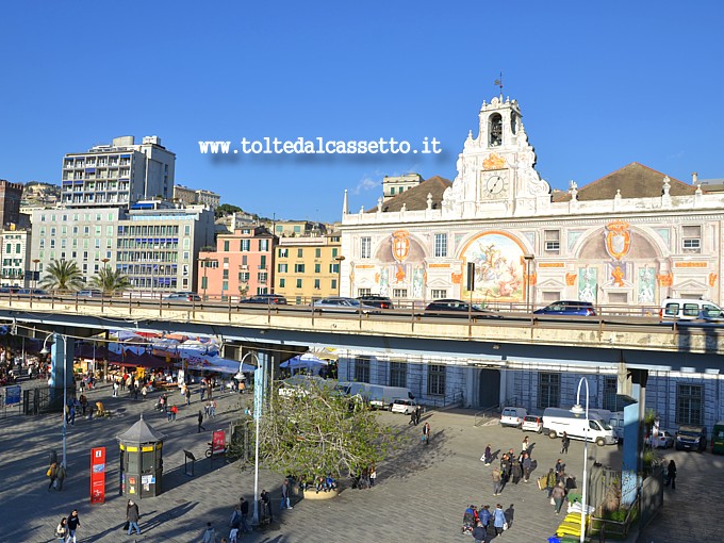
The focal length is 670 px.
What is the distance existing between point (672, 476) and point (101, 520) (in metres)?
29.0

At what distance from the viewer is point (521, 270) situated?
192 ft

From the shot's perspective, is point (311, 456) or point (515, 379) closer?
point (311, 456)

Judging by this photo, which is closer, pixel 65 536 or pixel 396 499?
pixel 65 536

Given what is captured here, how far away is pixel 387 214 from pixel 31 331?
121 feet

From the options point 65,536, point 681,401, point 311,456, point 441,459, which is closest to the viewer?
point 65,536

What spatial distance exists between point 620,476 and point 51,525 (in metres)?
23.9

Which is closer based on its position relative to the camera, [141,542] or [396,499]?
[141,542]

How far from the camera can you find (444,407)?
196ft

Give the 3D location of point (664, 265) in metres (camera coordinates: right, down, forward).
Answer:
(23.56, -0.45, 52.84)

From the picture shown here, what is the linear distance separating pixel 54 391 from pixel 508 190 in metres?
40.9

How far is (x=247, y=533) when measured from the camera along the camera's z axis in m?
27.9

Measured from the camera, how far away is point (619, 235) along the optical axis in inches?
2152

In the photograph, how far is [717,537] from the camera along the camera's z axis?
1148 inches

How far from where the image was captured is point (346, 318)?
113 ft

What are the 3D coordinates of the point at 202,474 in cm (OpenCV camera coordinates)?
(-869, 1107, 3655)

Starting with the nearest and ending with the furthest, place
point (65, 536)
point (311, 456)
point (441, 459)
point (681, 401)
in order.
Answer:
point (65, 536), point (311, 456), point (441, 459), point (681, 401)

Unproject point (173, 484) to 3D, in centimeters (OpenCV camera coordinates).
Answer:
(-974, 1100, 3446)

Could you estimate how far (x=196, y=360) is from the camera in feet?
205

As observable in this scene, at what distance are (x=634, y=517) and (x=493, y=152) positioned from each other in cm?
3781

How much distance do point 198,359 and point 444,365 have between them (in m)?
22.7

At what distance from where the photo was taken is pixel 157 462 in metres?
32.6

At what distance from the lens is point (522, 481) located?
3747cm
